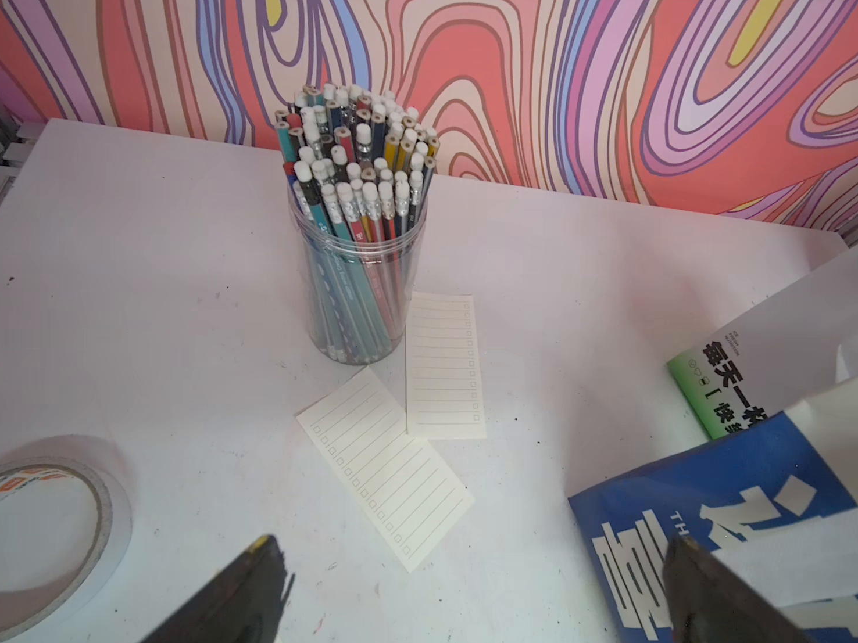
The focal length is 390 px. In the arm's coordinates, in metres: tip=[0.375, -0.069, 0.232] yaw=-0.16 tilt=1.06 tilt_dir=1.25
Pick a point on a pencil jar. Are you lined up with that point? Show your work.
Pencil jar: at (358, 284)
Where the gripper would land, going straight down: (382, 588)
Offset right in the image ≈ -0.044 m
Offset up in the image ≈ 0.155 m
Image right, in the arm's axes = (cos(yaw), sin(yaw)) = (cos(-0.16), sin(-0.16)) = (0.987, -0.159)
Image up, in the arm's axes = (-sin(yaw), cos(yaw)) = (0.159, 0.987)
Move = offset right × image right + offset up × image up = -0.044 × (0.987, -0.159) + 0.155 × (0.159, 0.987) = (-0.019, 0.160) m
Goal = tip + move = (0.375, -0.069) + (-0.019, 0.160) = (0.356, 0.091) m
Length of the move = √((-0.019)² + 0.160²) = 0.161 m
Lined up (within 0.02 m)? 0.161 ≥ 0.02, so no
